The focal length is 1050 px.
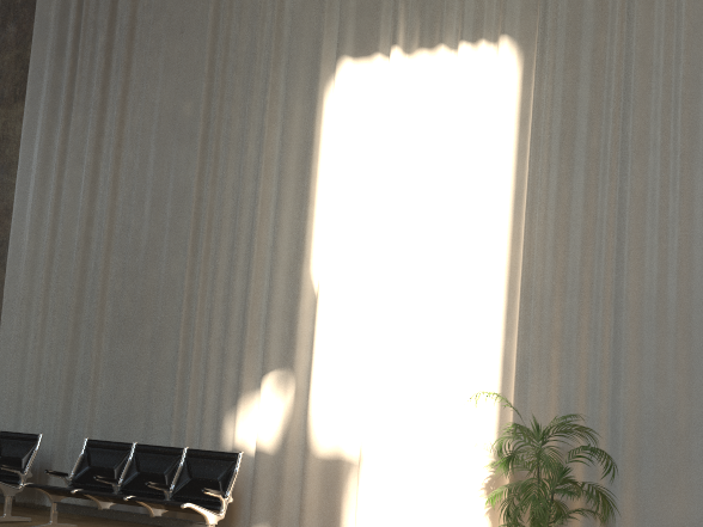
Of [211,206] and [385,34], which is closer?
[385,34]

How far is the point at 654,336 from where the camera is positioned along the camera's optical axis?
779 centimetres

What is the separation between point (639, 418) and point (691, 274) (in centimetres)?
114

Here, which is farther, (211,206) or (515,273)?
(211,206)

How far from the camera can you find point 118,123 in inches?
437

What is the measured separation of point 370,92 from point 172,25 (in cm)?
258

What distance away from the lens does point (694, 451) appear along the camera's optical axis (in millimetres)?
7475

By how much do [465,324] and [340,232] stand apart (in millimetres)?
1542

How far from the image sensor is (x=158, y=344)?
408 inches

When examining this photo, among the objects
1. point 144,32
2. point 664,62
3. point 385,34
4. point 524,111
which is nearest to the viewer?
point 664,62

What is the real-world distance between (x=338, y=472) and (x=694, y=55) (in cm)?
443

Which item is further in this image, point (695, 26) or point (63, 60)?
point (63, 60)

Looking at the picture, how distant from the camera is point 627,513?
25.2 ft

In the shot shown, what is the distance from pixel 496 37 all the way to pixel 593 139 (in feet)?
4.35

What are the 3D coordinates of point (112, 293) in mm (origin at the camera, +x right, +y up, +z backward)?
(-2428, -314, -10821)

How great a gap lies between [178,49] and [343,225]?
2.84 meters

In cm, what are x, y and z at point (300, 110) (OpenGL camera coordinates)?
(-47, 141, -993)

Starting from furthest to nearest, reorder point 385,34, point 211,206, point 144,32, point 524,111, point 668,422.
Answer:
1. point 144,32
2. point 211,206
3. point 385,34
4. point 524,111
5. point 668,422

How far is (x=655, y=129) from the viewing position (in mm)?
8071

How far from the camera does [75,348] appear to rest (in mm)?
10967

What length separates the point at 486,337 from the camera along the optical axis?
8464mm

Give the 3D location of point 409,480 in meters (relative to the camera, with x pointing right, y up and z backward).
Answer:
(0.48, -1.81, -8.60)

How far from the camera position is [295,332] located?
947 centimetres
